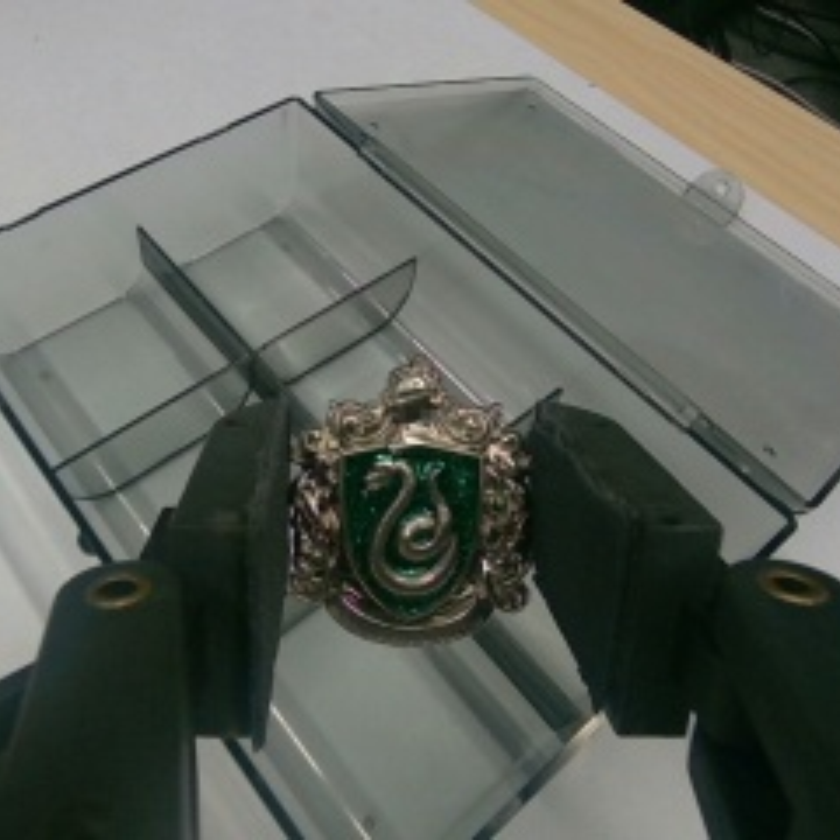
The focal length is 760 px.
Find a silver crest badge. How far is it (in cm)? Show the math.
Pixel: (411, 484)
Endpoints: (409, 365), (409, 642)
Size in pixels = 642 − 365 = 277 px
True size ≈ 3.2 cm
Depth = focal length × true size / size in pixels = 760 × 3.2 / 277 = 8.8 cm
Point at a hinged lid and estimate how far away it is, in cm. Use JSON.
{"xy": [747, 344], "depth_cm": 24.2}
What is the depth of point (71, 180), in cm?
27.1
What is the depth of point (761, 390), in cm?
23.3
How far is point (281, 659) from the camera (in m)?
0.185
